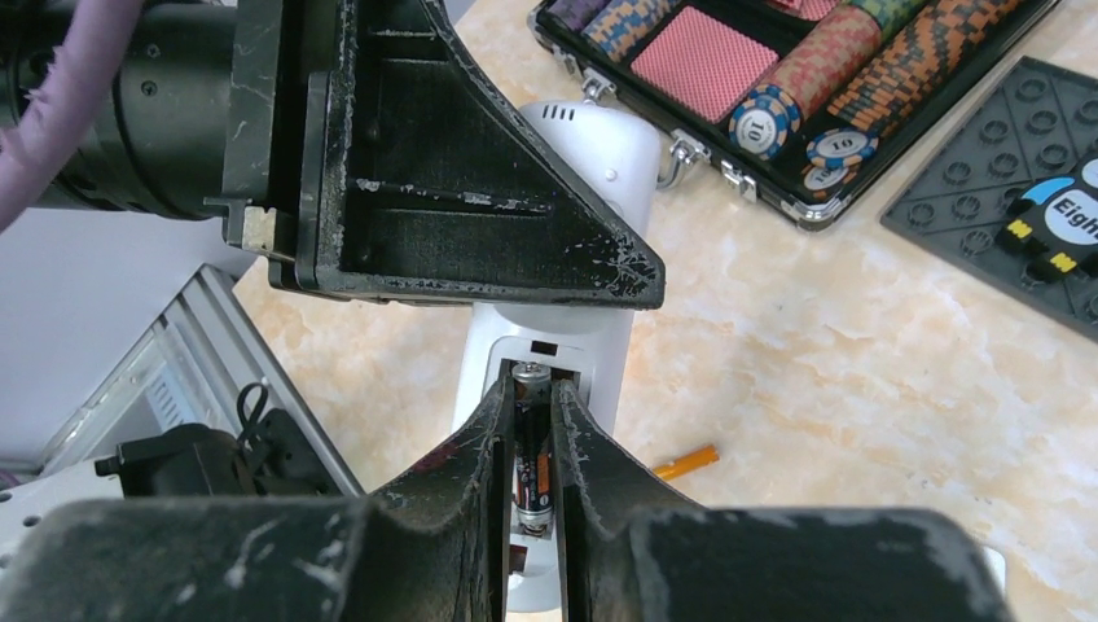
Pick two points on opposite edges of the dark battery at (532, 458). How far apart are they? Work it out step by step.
Actual size ≈ 4.4 cm
Opposite edges: (531, 363), (533, 534)
Apparent size = sqrt((533 - 531)^2 + (534 - 363)^2) = 171 px
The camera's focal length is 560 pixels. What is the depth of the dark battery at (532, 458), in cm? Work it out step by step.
Depth = focal length * actual size / apparent size = 560 * 4.4 / 171 = 14.4 cm
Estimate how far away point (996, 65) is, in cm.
34.3
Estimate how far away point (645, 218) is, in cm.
15.6
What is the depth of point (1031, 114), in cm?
32.1
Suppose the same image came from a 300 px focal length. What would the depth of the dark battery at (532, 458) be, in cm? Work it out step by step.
Depth = focal length * actual size / apparent size = 300 * 4.4 / 171 = 7.7 cm
